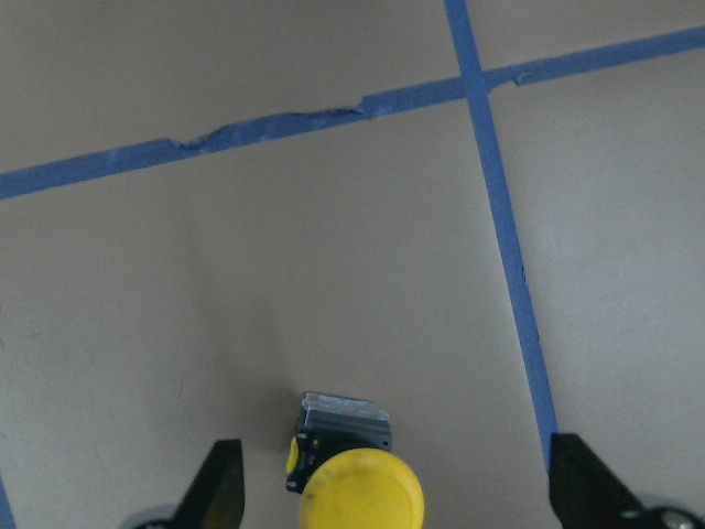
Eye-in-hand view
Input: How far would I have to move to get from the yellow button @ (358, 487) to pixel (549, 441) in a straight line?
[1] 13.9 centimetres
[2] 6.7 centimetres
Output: 1
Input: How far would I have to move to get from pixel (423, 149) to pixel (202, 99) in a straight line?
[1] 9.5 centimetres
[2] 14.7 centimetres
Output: 1
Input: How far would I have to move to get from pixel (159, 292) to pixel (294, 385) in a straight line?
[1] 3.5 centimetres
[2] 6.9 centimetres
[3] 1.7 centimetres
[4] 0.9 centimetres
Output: 2
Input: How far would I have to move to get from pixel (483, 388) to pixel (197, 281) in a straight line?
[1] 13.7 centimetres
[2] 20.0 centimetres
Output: 1
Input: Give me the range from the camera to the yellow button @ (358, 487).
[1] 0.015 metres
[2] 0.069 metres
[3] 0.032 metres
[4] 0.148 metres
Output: 4
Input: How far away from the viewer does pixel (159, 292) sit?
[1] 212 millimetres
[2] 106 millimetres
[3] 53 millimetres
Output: 1
